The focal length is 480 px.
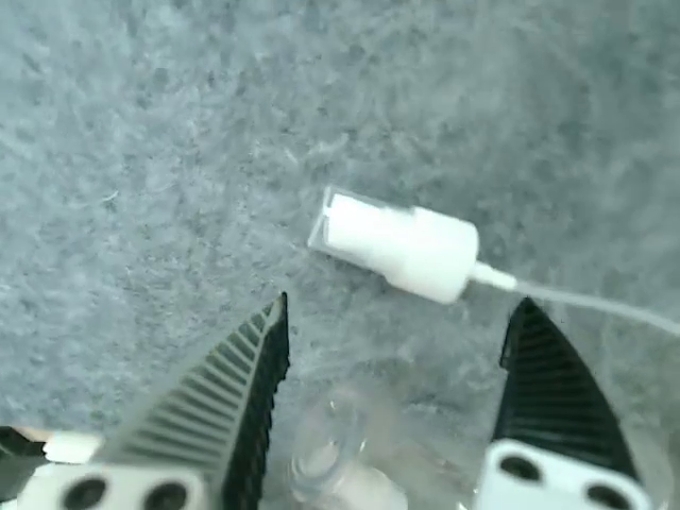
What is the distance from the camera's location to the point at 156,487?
7.0 cm

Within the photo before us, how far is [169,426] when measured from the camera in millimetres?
87

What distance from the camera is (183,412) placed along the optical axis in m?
0.090

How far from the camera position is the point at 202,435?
85 millimetres

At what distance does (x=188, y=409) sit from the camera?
0.090 meters

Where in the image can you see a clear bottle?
(330, 462)

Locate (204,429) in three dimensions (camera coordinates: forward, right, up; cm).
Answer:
(8.6, -2.4, -3.1)

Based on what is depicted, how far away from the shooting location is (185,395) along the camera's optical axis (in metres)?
0.093

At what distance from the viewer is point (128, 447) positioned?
8.3 centimetres

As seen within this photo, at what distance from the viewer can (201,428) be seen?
0.284ft
